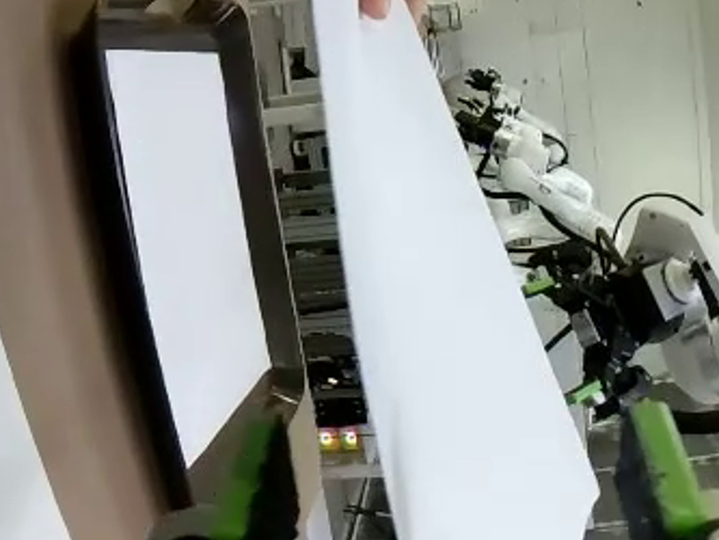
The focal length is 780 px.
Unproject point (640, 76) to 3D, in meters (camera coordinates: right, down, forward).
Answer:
(1.747, -1.188, 4.544)

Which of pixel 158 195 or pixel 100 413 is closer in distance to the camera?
pixel 100 413

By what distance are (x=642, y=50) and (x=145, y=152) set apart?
4569 millimetres

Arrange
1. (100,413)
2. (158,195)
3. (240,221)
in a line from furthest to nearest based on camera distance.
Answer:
(240,221), (158,195), (100,413)

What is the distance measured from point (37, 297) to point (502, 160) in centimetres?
201.8

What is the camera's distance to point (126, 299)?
47.4 centimetres

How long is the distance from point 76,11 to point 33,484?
0.914ft

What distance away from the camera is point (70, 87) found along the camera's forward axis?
438mm

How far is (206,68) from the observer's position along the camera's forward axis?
638 mm

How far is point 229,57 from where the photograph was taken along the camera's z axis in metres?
0.676

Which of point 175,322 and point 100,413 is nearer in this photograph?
point 100,413

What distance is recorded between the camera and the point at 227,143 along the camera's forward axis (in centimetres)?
68.4

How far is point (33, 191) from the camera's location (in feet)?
1.308

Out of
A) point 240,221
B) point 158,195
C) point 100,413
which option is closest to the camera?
point 100,413

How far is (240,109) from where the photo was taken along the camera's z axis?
69.2cm

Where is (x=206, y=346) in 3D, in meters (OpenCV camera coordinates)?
(-0.120, 0.061, 0.604)

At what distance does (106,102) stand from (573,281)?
1.340 feet

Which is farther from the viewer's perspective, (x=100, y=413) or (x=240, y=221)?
(x=240, y=221)

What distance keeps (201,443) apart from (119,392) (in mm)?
116

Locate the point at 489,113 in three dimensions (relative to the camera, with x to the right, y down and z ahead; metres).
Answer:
(0.411, -0.496, 2.424)

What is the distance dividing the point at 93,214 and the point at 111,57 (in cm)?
10.4

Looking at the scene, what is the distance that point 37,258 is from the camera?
402 millimetres

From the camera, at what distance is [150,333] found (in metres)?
0.479
